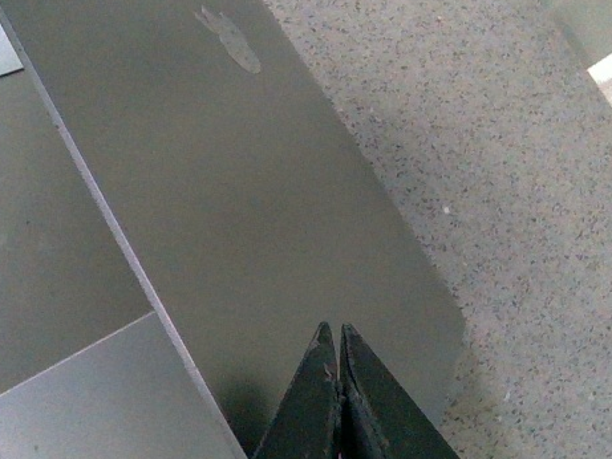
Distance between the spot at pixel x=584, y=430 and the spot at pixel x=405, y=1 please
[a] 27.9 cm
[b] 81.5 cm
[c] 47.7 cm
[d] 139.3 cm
a
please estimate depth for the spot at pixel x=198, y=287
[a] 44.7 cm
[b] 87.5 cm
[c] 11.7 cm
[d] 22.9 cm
c
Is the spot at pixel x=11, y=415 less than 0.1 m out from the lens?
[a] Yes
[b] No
b
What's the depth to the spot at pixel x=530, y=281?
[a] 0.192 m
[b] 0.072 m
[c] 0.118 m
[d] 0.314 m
d
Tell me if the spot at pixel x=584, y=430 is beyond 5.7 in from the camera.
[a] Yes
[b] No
a
